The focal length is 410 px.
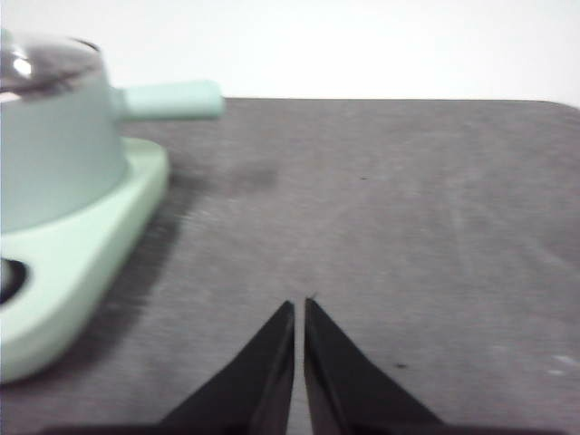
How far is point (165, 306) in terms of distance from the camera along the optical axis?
0.29 m

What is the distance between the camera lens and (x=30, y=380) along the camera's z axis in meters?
0.24

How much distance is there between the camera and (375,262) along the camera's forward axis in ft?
1.10

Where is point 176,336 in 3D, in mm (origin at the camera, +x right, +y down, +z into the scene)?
(-80, 79, 269)

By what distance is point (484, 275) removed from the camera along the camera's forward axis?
1.061 ft

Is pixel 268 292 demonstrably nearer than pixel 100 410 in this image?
No

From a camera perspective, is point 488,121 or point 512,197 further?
point 488,121

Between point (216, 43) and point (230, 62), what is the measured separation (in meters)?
0.04

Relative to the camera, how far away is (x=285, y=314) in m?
0.11

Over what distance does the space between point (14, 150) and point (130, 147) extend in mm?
135

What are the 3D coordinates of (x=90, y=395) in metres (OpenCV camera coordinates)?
(-0.118, 0.102, 0.233)

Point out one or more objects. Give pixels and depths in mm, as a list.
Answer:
- steamer (51, 136): 257 mm

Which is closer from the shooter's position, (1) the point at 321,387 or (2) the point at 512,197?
(1) the point at 321,387

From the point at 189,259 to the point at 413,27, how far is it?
1.731 ft

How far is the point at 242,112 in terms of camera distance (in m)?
0.64

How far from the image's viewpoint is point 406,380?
244 millimetres

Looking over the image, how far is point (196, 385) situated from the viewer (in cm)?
24.0

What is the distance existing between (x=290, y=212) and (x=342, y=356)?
1.026 ft
